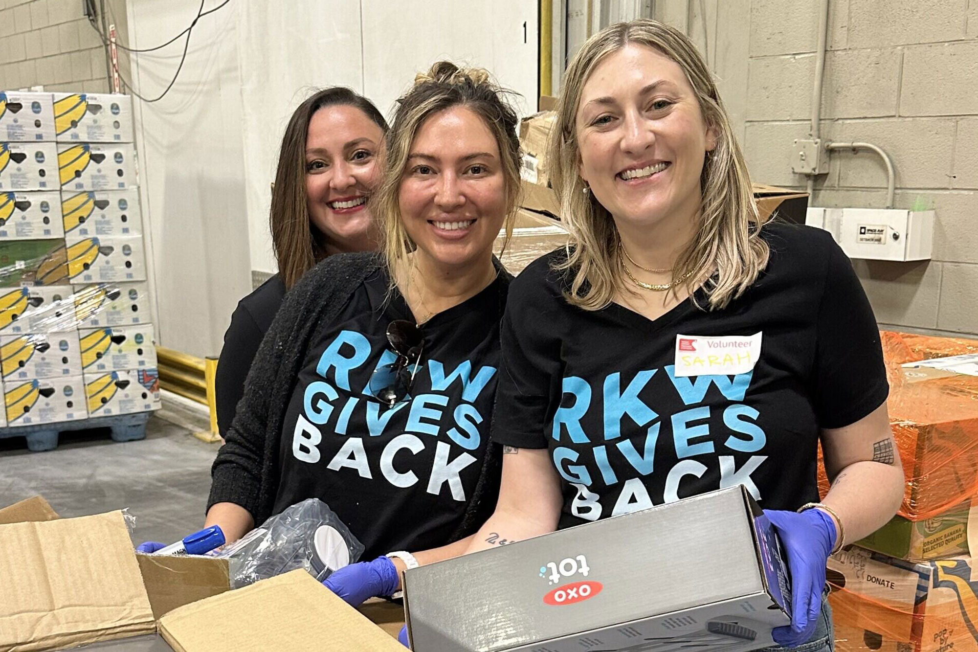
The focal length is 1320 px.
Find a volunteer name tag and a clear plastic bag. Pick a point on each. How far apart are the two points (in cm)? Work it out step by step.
Volunteer name tag: at (716, 354), depth ≈ 149.7 cm
Clear plastic bag: at (292, 545), depth ≈ 161.3 cm
Offset across the image ≈ 54.9 cm
Depth offset = 161.3 − 149.7 = 11.6 cm
Distance = √(offset across the image² + depth offset²) = √(54.9² + 11.6²) = 56.1 cm
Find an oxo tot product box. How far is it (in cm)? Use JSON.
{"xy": [612, 585], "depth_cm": 122.0}
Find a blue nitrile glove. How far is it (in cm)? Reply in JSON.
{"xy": [804, 568], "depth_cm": 132.5}
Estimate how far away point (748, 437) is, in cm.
147.1
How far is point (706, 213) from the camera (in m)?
1.578
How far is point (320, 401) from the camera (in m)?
1.761
